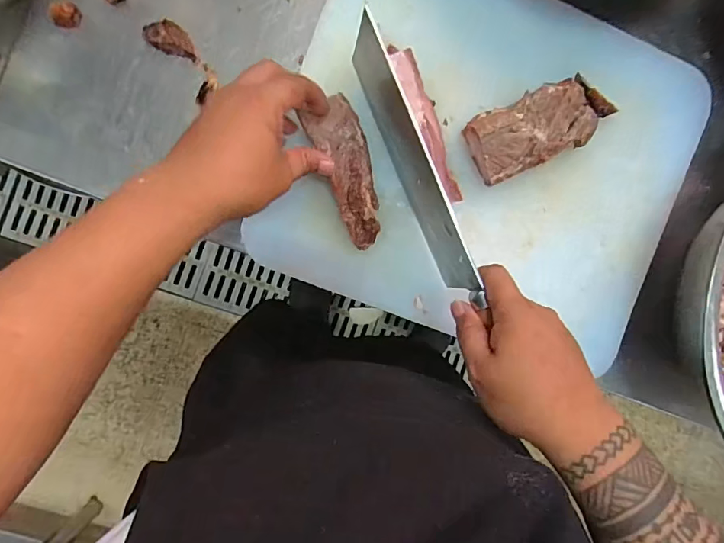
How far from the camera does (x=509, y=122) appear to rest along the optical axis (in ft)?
1.304

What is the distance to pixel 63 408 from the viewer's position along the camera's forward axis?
0.286 meters

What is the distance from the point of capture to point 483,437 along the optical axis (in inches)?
11.65

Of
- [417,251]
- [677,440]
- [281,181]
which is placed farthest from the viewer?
[677,440]

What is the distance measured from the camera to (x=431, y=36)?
455 mm

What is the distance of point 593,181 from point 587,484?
0.293 m

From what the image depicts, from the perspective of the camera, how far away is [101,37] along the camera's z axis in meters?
0.454

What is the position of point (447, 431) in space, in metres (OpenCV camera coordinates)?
(0.055, 0.102, 0.291)

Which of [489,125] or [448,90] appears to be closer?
[489,125]

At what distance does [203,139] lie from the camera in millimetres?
328

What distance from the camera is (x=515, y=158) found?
0.412 m

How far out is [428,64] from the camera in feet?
1.473

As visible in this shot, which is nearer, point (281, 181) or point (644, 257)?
point (281, 181)

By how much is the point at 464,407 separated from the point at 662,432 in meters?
1.441

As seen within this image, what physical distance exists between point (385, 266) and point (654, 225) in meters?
0.279

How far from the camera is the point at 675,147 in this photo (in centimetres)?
43.7

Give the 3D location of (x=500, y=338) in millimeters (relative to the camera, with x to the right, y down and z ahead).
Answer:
(99, 48, 323)

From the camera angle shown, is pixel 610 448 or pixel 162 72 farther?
pixel 162 72

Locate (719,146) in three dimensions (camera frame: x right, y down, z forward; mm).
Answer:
(404, -141, 487)

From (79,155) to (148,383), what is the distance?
3.354ft

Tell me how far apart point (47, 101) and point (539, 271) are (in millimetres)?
491

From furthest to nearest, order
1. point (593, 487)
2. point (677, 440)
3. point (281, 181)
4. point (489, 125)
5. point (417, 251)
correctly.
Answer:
point (677, 440) > point (417, 251) > point (489, 125) > point (281, 181) > point (593, 487)

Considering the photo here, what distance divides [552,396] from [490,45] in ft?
1.162
